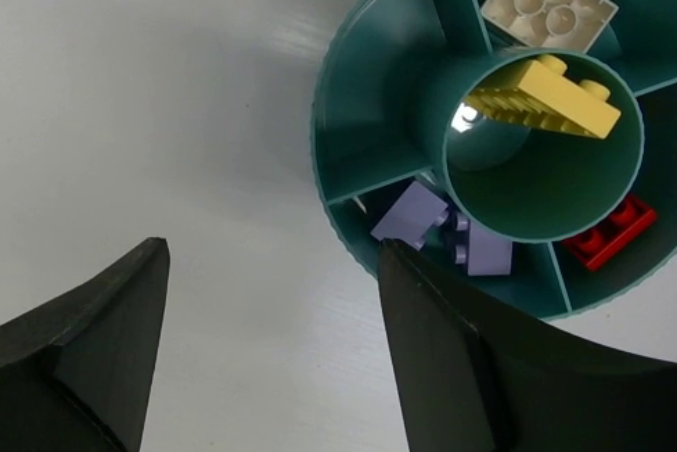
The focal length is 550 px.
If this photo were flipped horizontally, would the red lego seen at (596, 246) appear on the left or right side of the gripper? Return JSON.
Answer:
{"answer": "left"}
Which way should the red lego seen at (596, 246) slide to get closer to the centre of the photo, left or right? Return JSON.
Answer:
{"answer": "left"}
